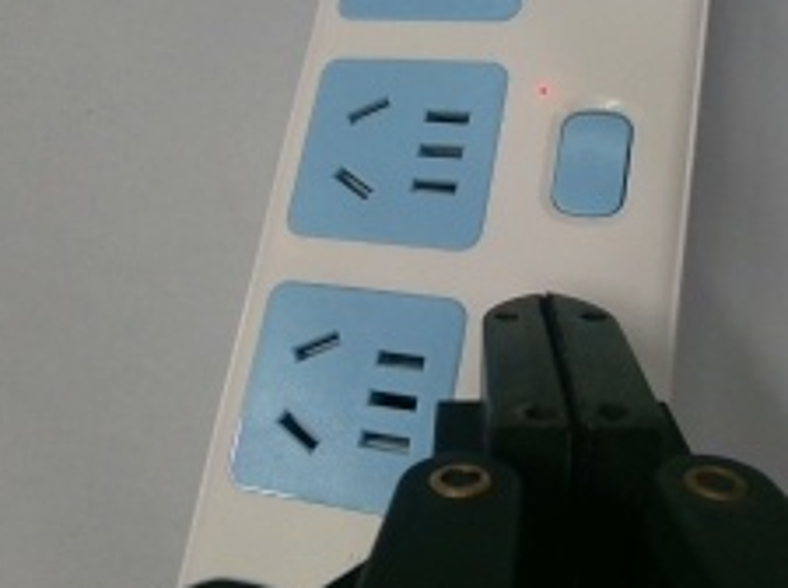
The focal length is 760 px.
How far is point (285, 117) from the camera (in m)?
0.172
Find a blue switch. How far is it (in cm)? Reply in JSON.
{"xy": [593, 169], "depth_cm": 12.0}
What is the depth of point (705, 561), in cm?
5.9
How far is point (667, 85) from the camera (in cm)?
12.2
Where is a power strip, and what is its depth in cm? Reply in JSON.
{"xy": [485, 169], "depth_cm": 12.4}
